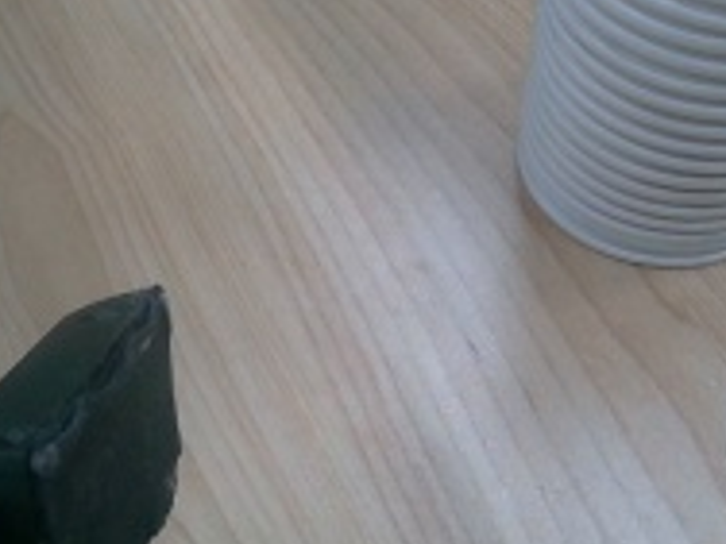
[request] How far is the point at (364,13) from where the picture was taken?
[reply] 25.7cm.
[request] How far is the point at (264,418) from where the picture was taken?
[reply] 19.2cm.
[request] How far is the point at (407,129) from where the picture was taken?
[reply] 23.2cm.
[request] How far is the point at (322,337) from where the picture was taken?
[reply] 20.1cm.
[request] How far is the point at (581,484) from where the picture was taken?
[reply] 17.8cm.
